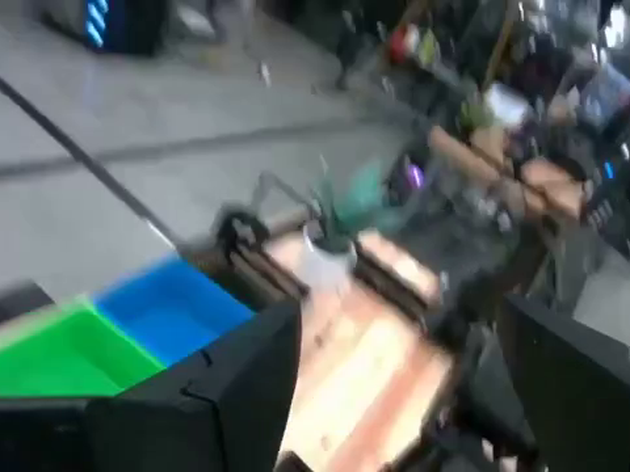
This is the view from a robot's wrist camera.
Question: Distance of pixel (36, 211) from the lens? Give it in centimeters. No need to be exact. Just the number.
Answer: 184

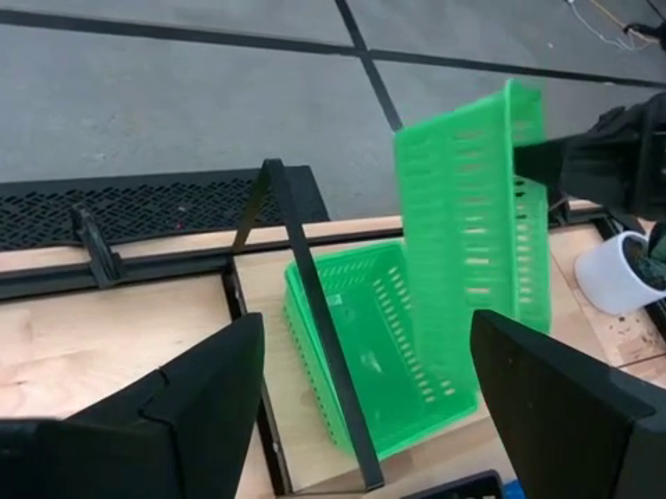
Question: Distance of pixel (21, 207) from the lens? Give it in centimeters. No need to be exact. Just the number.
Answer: 66

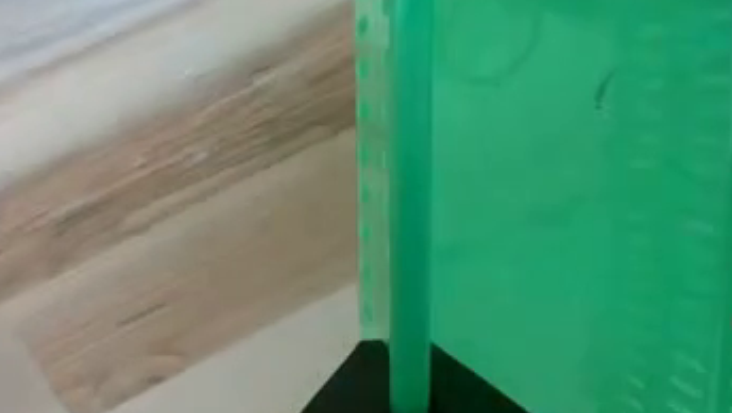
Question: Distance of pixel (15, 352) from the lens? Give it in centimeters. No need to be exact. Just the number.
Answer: 19

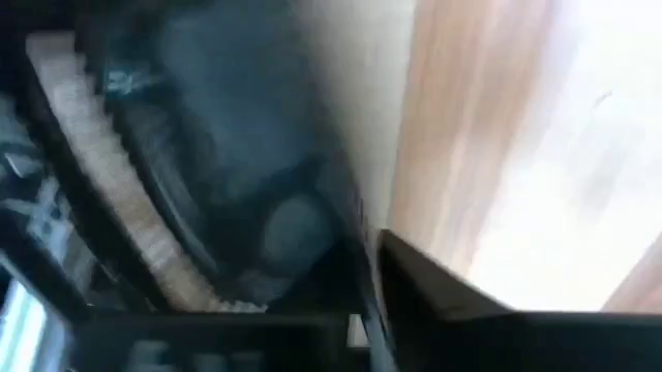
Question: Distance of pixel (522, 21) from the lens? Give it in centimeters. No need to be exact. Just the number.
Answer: 9

